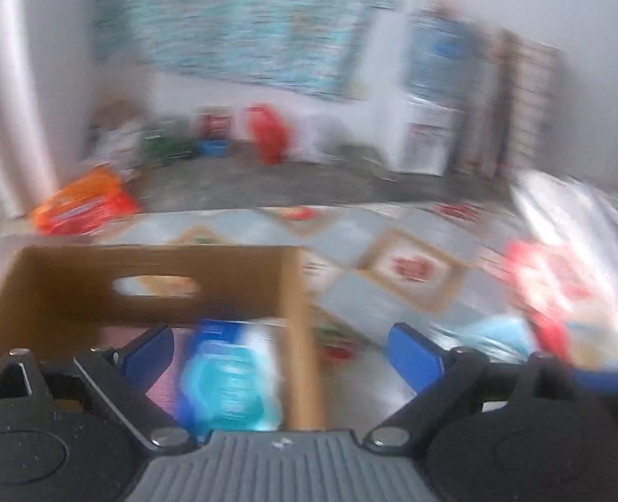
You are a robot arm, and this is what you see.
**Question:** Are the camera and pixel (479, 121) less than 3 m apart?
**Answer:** Yes.

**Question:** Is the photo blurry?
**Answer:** Yes, the scene looks blurry.

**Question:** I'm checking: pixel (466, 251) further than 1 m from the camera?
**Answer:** No.

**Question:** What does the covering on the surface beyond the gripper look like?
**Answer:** It has a pattern of pale grey-blue and white diamonds with tan borders and red motifs.

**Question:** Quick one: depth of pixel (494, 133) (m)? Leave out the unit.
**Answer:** 1.71

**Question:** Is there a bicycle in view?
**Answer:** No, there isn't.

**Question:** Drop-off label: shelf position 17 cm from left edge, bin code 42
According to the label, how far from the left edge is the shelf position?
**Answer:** 17 cm

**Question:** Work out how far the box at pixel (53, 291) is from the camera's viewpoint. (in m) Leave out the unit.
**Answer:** 0.34

